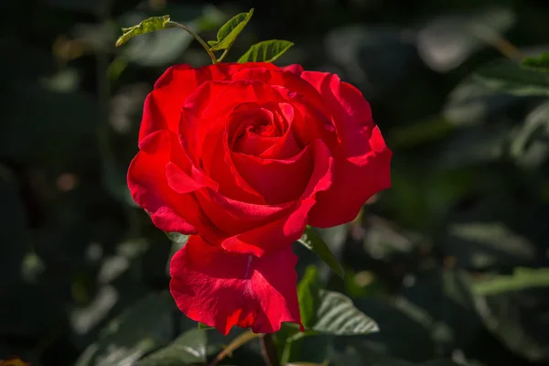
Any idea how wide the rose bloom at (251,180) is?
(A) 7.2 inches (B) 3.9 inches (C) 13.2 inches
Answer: (B) 3.9 inches
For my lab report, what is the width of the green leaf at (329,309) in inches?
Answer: 0.8 inches
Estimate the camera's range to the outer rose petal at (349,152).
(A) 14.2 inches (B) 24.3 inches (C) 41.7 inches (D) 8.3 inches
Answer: (A) 14.2 inches
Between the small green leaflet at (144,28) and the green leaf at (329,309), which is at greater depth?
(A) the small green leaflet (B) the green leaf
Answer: (B) the green leaf
